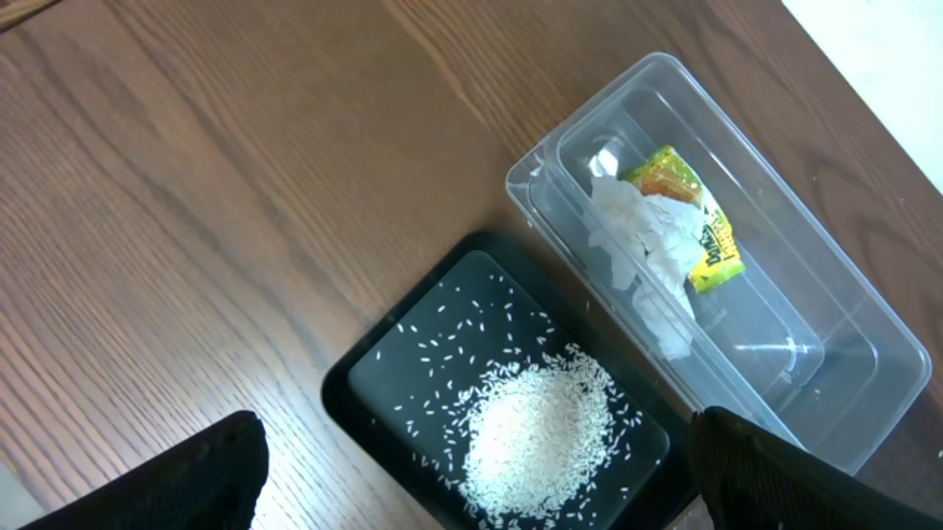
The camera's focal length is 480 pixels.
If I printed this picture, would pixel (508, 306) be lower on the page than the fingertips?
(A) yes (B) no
B
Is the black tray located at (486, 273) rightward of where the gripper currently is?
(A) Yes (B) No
A
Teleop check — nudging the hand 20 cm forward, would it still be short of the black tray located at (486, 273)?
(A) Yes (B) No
A
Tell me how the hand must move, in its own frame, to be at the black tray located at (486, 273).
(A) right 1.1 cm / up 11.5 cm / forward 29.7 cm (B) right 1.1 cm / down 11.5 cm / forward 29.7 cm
B
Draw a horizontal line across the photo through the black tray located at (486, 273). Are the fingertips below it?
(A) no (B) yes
B
